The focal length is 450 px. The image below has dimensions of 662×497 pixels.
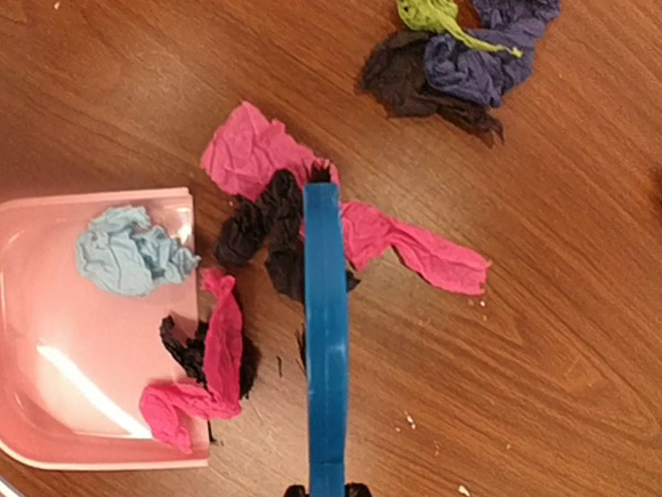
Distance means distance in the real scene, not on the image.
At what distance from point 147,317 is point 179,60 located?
13.8 cm

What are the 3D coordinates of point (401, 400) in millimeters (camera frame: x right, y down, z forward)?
(38, 80, 228)

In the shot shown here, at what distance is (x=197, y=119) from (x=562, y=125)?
0.650 ft

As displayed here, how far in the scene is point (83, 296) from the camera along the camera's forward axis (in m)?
0.219

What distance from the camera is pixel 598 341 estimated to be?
230 millimetres

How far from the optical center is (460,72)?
0.200m

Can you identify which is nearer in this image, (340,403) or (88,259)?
(340,403)

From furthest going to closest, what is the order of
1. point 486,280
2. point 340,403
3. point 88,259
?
point 486,280, point 88,259, point 340,403

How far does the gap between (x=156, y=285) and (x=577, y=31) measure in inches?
10.94

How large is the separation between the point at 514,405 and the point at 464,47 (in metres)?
0.192

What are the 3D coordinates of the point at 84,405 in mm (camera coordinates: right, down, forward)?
(-142, 90, 222)

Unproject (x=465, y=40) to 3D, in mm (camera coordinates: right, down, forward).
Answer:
(64, -99, 193)

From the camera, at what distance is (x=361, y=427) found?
0.228 metres

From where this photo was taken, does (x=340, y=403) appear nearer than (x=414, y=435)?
Yes

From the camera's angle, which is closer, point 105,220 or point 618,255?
point 105,220

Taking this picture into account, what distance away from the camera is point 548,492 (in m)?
0.233

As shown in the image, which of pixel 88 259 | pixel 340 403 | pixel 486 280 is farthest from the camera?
pixel 486 280

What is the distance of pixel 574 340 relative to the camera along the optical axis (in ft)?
0.753

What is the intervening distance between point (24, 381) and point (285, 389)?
0.155 metres

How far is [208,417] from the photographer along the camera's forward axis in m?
0.210

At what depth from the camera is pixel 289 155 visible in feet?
0.685

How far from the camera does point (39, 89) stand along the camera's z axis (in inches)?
8.51

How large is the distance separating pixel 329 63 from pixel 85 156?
5.52 inches
